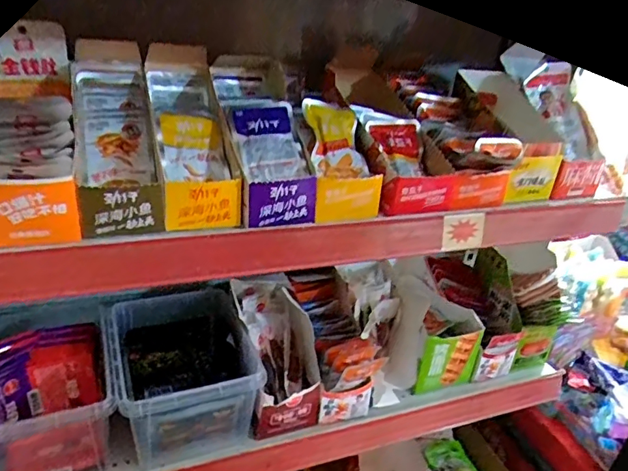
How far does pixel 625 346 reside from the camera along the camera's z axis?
0.944 m

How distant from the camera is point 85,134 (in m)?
0.518

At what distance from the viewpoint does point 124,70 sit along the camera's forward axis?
1.830 ft

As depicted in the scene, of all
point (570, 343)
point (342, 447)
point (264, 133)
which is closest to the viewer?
point (264, 133)

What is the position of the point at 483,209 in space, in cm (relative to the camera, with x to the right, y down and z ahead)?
(19.3, -3.0, 57.1)

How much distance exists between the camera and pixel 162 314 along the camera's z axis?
70.5 cm

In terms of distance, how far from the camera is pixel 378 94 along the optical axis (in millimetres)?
707

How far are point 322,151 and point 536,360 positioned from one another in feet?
1.726

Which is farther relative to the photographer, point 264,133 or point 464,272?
point 464,272

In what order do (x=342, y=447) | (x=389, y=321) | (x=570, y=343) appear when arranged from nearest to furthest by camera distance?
(x=342, y=447) → (x=389, y=321) → (x=570, y=343)

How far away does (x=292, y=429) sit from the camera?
64.6 centimetres

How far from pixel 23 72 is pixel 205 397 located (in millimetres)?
384

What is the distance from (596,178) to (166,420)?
2.014 feet

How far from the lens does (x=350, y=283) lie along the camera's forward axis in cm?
74.2

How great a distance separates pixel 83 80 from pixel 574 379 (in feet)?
2.892

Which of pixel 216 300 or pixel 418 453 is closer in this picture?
pixel 216 300

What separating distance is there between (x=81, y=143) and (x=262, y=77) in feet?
0.735

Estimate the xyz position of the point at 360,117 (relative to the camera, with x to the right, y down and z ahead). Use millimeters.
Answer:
(56, -143, 609)

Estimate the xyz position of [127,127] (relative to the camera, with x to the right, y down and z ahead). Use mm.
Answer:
(-197, -114, 530)

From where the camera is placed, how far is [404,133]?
1.943ft

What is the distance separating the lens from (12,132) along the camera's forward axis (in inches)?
17.39

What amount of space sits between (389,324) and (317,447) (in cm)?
20.9

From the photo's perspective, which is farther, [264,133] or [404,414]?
[404,414]
